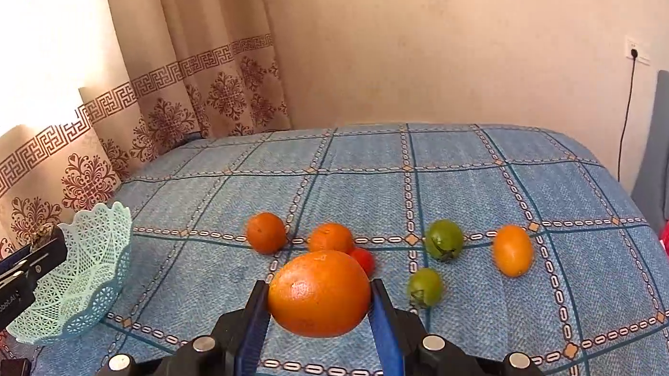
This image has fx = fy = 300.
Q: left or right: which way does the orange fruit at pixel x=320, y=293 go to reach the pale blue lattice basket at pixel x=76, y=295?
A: Left
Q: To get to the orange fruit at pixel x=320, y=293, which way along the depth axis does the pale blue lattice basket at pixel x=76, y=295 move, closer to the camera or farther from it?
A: Closer
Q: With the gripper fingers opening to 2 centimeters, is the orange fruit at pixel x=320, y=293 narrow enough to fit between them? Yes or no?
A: No
